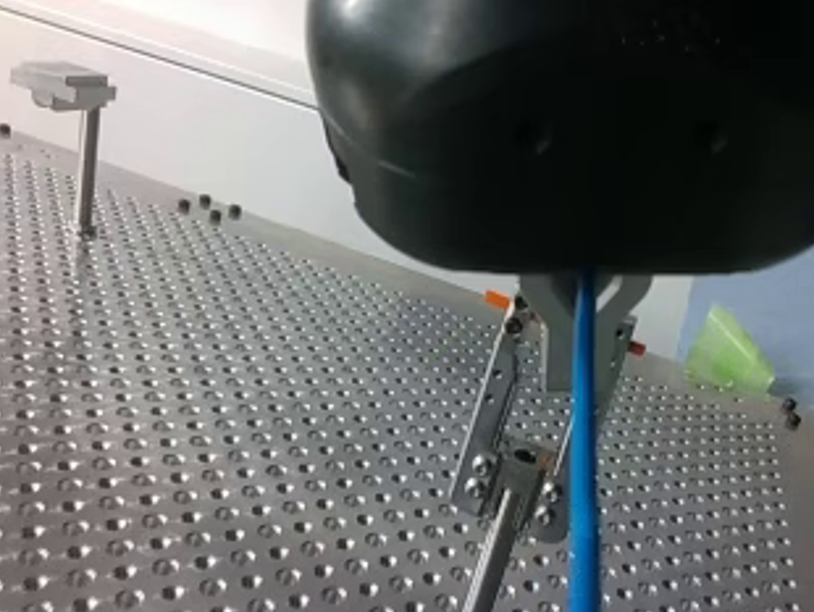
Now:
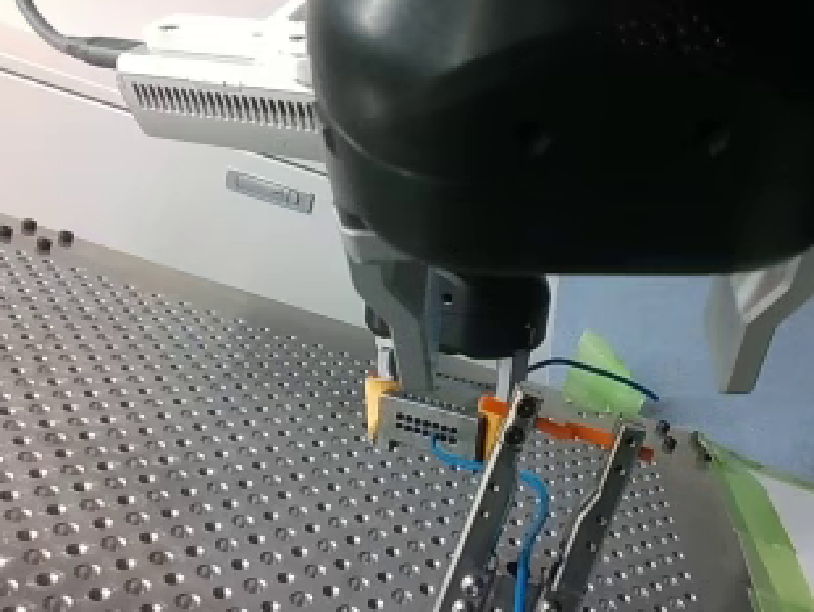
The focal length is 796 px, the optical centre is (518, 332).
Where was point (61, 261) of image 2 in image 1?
[229, 230]
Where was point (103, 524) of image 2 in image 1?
[233, 441]
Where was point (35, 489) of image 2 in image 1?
[180, 409]
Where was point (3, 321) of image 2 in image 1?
[173, 276]
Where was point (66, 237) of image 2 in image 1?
[235, 210]
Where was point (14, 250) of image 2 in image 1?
[190, 220]
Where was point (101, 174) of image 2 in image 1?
[279, 164]
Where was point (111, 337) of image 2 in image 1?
[264, 295]
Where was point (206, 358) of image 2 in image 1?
[340, 314]
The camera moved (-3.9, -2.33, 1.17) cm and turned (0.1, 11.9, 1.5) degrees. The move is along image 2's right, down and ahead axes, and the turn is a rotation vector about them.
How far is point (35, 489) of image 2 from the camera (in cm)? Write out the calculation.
Same point in image 1: (180, 409)
Lens distortion: small
Without the rotation = (180, 409) rotated by (-0.1, -11.9, -1.5) degrees = (-35, 432)
Shift in x = -35 - 35 = -70 px
Pixels from centre = -35 - 518 = -553 px
Depth = (focal length * move right - pixels from centre * move ahead) / shift = (796 * (-3.9) - (-553) * 1.17) / (-70) = (-3104.4 - (-647.01)) / (-70) = -2457.39 / (-70) = 35.1 cm
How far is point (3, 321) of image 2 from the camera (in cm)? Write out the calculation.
Same point in image 1: (173, 276)
Lens distortion: small
Without the rotation = (173, 276) rotated by (-0.1, -11.9, -1.5) degrees = (-48, 283)
Shift in x = -48 - 3 = -51 px
Pixels from centre = -48 - 518 = -566 px
Depth = (focal length * move right - pixels from centre * move ahead) / shift = (796 * (-3.9) - (-566) * 1.17) / (-51) = (-3104.4 - (-662.22)) / (-51) = -2442.18 / (-51) = 47.9 cm
